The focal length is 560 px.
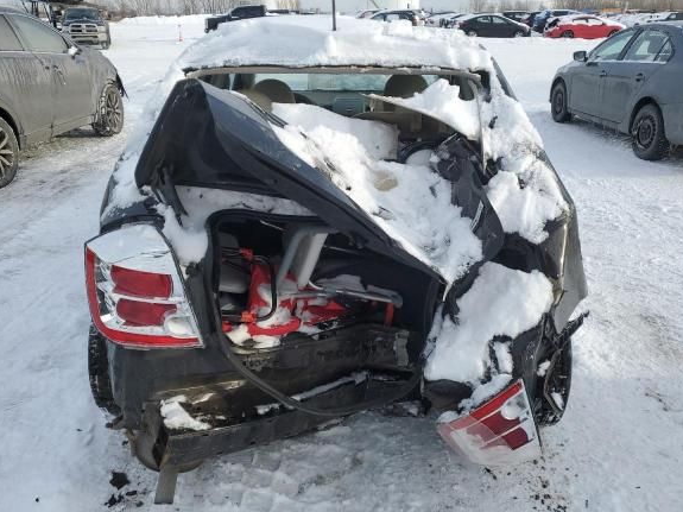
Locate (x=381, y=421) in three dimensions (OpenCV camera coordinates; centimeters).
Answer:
(18, 73, 250)

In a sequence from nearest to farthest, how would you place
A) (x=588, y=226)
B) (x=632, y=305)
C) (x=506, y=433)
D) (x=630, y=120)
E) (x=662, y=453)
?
(x=506, y=433)
(x=662, y=453)
(x=632, y=305)
(x=588, y=226)
(x=630, y=120)

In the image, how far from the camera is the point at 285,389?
200cm

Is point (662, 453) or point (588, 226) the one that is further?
point (588, 226)

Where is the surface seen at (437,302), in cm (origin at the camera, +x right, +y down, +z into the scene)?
(33, 16, 195)

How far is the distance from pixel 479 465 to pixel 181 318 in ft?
4.35

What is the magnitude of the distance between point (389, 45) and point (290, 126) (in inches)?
40.3

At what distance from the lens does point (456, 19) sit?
29.9m

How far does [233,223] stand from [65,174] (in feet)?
15.0

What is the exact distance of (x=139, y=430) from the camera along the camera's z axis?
188 centimetres

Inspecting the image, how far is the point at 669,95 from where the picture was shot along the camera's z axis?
19.8ft

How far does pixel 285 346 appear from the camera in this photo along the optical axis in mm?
1974

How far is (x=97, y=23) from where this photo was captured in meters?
22.4

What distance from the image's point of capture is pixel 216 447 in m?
1.87

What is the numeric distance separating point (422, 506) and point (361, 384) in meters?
0.50

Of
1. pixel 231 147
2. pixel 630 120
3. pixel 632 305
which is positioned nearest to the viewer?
pixel 231 147

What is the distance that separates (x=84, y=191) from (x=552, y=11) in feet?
134

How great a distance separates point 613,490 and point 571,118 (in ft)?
25.5

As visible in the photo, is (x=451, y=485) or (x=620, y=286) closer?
(x=451, y=485)

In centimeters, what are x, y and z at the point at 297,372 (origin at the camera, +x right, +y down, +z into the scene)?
(-16, 42, 200)

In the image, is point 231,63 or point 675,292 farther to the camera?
point 675,292

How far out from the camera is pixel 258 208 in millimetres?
1813

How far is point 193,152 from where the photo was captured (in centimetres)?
176
